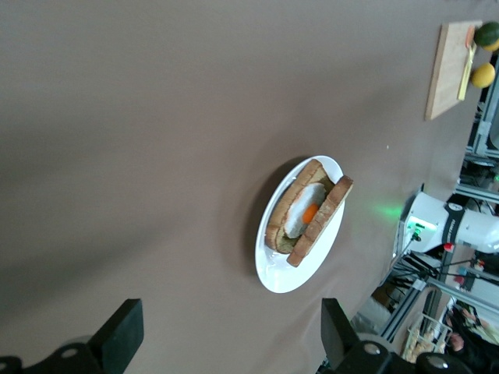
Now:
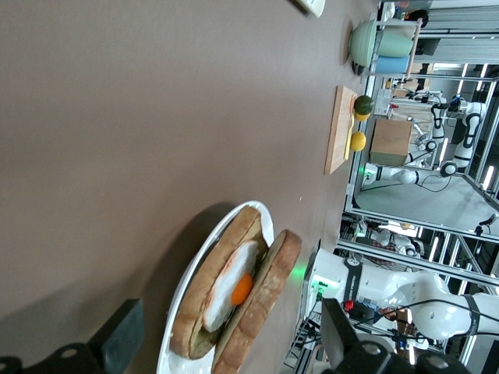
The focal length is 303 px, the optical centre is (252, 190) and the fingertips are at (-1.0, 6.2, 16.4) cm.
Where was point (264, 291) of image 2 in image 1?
[320, 214]
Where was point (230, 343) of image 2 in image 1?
[298, 243]
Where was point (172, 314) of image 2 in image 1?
[264, 224]
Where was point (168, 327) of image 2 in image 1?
[262, 230]
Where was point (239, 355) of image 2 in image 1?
[303, 250]
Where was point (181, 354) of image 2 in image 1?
[271, 247]
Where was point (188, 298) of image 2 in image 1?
[274, 216]
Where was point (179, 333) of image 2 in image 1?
[269, 234]
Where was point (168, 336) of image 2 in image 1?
[262, 235]
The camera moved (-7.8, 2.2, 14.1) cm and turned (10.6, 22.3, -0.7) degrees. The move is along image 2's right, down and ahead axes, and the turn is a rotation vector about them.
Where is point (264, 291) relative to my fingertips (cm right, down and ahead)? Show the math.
In image 1: (320, 214)
Lens distortion: small
Corrected for the turn = (320, 214) rotated by (-10.6, -22.3, 0.7) degrees = (200, 272)
Parallax in x = 200 - 264 = -64 px
Pixels from centre = 200 - 252 = -52 px
Depth = (focal length * move right - pixels from centre * move ahead) / parallax = (303 * (-7.8) - (-52) * 14.1) / (-64) = (-2363.4 - (-733.2)) / (-64) = -1630.2 / (-64) = 25.5 cm
Right of the camera = (x - centre x) * depth / focal length = (264 - 252) * 25.5 / 303 = 1.0 cm
Down from the camera = (y - centre y) * depth / focal length = (291 - 190) * 25.5 / 303 = 8.5 cm
From the fingertips = (right, down, depth) - fingertips = (1.0, 8.5, 25.5) - (-1.0, 6.2, 16.4) = (2.0, 2.3, 9.1) cm
Is that point where the fingertips would close? no
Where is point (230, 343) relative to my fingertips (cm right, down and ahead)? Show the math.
In image 1: (298, 243)
Lens distortion: small
Corrected for the turn = (298, 243) rotated by (-10.6, -22.3, 0.7) degrees = (176, 306)
Parallax in x = 176 - 230 = -54 px
Pixels from centre = 176 - 252 = -76 px
Depth = (focal length * move right - pixels from centre * move ahead) / parallax = (303 * (-7.8) - (-76) * 14.1) / (-54) = (-2363.4 - (-1071.6)) / (-54) = -1291.8 / (-54) = 23.9 cm
Right of the camera = (x - centre x) * depth / focal length = (230 - 252) * 23.9 / 303 = -1.7 cm
Down from the camera = (y - centre y) * depth / focal length = (343 - 190) * 23.9 / 303 = 12.1 cm
From the fingertips = (right, down, depth) - fingertips = (-1.7, 12.1, 23.9) - (-1.0, 6.2, 16.4) = (-0.7, 5.9, 7.5) cm
Is that point where the fingertips would close? no
